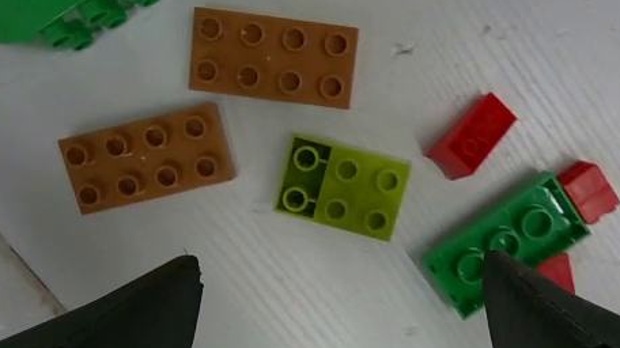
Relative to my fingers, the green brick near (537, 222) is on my right.
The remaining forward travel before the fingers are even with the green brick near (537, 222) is 5.2cm.
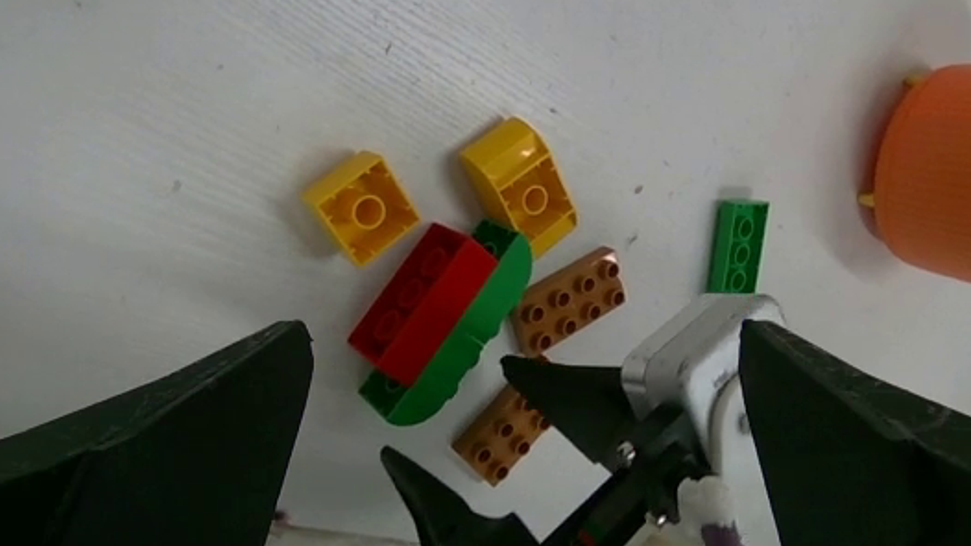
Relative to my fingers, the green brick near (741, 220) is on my right.
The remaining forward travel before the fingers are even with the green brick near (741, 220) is 19.8cm.
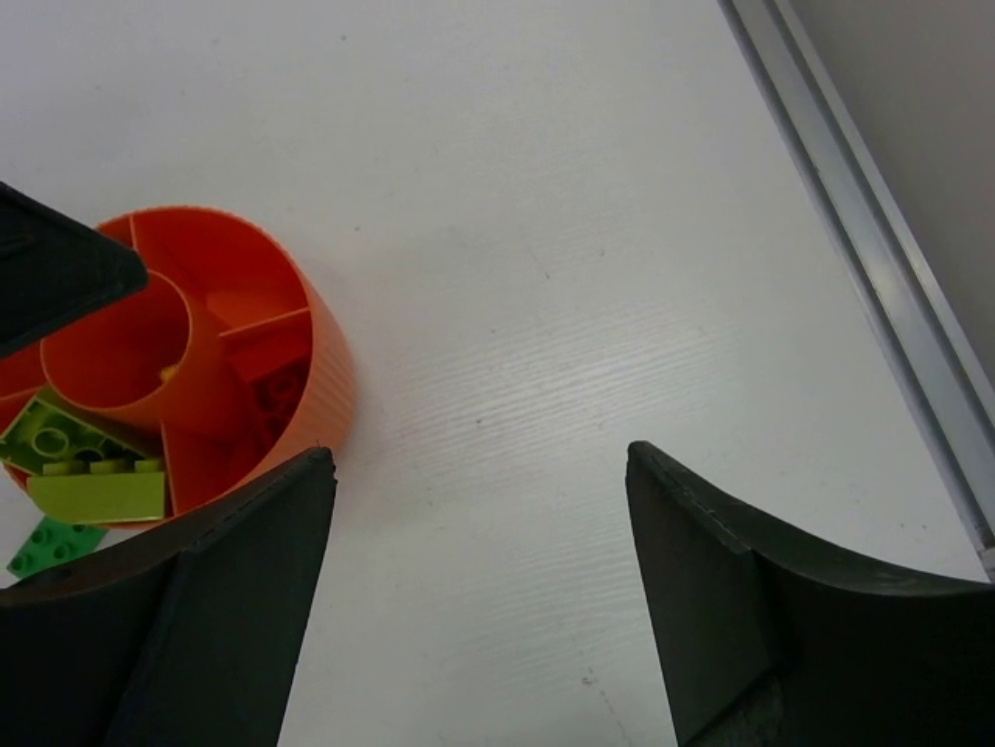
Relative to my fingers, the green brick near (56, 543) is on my left.
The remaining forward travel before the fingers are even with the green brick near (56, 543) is 6.4cm.
